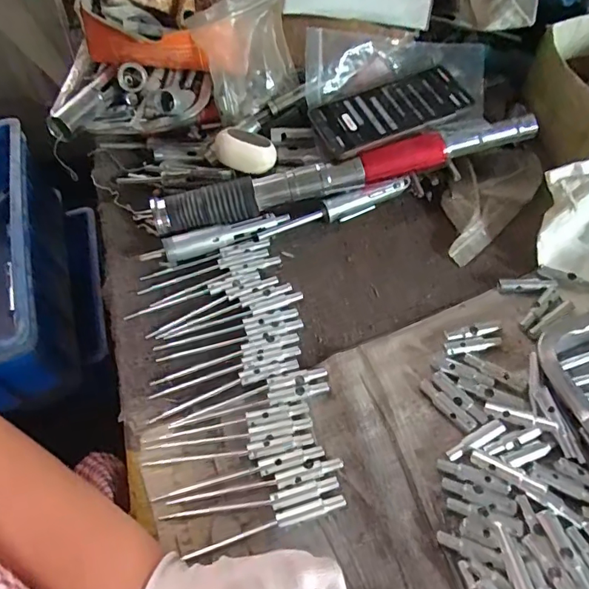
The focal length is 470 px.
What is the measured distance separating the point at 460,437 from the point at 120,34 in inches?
19.12

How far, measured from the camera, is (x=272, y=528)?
13.17 inches

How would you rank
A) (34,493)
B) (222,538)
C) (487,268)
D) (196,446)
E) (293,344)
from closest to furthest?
(34,493) → (222,538) → (196,446) → (293,344) → (487,268)

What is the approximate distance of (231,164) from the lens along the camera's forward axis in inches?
18.84

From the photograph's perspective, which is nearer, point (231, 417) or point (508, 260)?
point (231, 417)

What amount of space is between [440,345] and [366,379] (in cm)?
7.2

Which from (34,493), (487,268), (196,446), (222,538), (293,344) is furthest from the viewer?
(487,268)

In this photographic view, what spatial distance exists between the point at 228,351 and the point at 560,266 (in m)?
0.322

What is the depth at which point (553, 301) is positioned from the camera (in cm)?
43.1

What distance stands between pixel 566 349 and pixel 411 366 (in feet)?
0.432

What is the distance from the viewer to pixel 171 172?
502 mm

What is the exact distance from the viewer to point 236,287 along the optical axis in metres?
0.444

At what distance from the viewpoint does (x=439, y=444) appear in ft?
1.211

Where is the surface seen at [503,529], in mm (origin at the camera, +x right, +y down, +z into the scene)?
(142, 160, 330)

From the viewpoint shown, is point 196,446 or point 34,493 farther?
point 196,446

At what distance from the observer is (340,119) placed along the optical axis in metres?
0.486

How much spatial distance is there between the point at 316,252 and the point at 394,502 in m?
0.237

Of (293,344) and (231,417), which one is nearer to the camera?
(231,417)

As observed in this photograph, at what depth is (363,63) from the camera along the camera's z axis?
0.521 metres

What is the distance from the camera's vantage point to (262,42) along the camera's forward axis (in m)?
0.515

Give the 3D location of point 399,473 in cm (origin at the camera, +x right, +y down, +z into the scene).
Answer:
(7.8, 13.3, 35.7)

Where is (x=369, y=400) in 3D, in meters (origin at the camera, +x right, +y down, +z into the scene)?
(0.061, 0.087, 0.389)

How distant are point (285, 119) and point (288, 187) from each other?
3.59 inches
